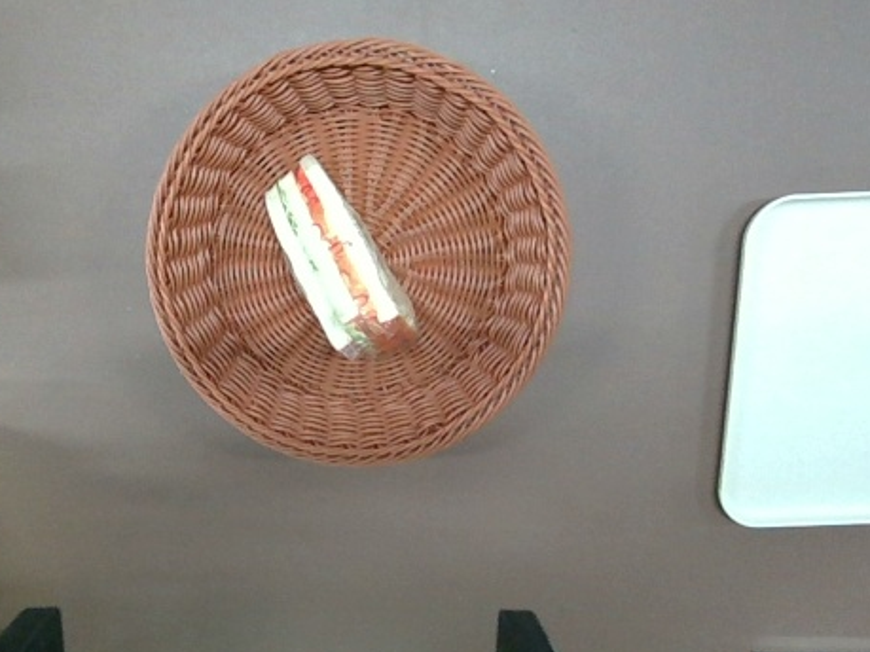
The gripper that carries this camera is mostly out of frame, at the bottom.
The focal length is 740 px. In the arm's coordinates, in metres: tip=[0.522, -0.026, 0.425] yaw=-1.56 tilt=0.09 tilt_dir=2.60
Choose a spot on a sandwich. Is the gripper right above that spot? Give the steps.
Sandwich: at (338, 260)
Spot straight below the gripper: (346, 322)
Offset right in the picture ~ -0.001 m
Offset up in the picture ~ 0.056 m
Picture right, in the arm's axes = (cos(yaw), sin(yaw)) = (cos(-1.56), sin(-1.56)) = (0.011, -1.000)
Picture up, in the arm's axes = (-sin(yaw), cos(yaw)) = (1.000, 0.011)
Move = offset right * picture right + offset up * picture up = -0.001 * (0.011, -1.000) + 0.056 * (1.000, 0.011) = (0.056, 0.002) m
New position = tip + move = (0.522, -0.026) + (0.056, 0.002) = (0.578, -0.024) m
Distance to move = sqrt(0.056**2 + 0.002**2) = 0.056 m
Lined up (within 0.02 m)? 0.056 >= 0.02, so no
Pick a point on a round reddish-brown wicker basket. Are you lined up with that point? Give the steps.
Round reddish-brown wicker basket: at (201, 357)
Spot straight below the gripper: (346, 322)
Offset right in the picture ~ -0.104 m
Offset up in the picture ~ -0.018 m
Picture right, in the arm's axes = (cos(yaw), sin(yaw)) = (cos(-1.56), sin(-1.56)) = (0.011, -1.000)
Picture up, in the arm's axes = (-sin(yaw), cos(yaw)) = (1.000, 0.011)
Move = offset right * picture right + offset up * picture up = -0.104 * (0.011, -1.000) + (-0.018) * (1.000, 0.011) = (-0.019, 0.104) m
New position = tip + move = (0.522, -0.026) + (-0.019, 0.104) = (0.503, 0.078) m
Distance to move = sqrt((-0.019)**2 + 0.104**2) = 0.106 m
Lined up (within 0.02 m)? 0.106 >= 0.02, so no
